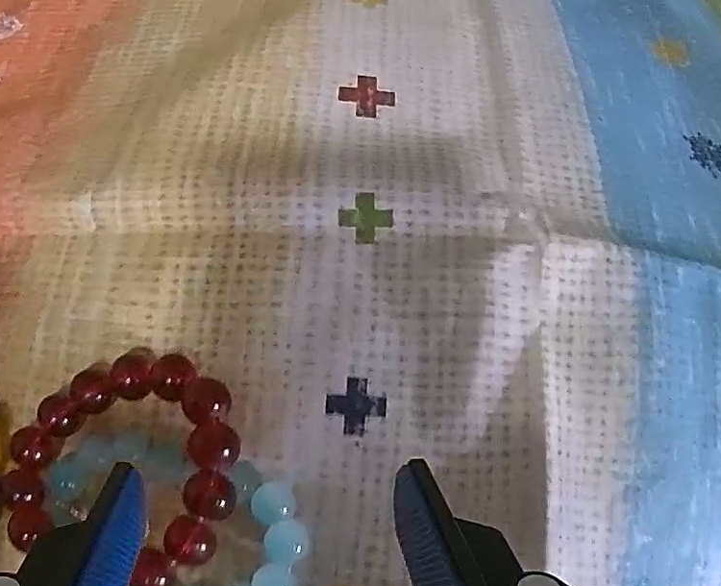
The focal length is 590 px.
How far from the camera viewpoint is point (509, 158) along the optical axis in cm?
19.7

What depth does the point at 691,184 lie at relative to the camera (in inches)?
7.90

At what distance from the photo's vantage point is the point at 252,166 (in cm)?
19.1

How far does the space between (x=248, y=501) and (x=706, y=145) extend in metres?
0.220

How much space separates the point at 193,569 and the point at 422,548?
7.3cm

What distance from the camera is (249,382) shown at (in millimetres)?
162

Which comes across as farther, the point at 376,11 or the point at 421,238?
the point at 376,11

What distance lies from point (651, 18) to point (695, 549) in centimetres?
23.9

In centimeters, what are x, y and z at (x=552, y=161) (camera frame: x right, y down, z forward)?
(6.8, -4.6, 19.7)

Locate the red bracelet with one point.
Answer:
[128,449]

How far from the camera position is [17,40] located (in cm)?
23.2

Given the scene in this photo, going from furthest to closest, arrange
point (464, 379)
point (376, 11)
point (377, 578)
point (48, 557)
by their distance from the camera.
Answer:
1. point (376, 11)
2. point (464, 379)
3. point (377, 578)
4. point (48, 557)

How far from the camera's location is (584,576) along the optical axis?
0.451 ft

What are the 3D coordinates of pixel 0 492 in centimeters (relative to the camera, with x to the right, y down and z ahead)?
(-10.7, 5.9, 14.6)

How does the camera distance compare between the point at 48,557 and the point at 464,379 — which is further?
the point at 464,379

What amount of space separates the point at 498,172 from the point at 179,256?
108 millimetres

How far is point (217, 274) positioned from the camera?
6.91 inches

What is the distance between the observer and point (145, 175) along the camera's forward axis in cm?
18.9
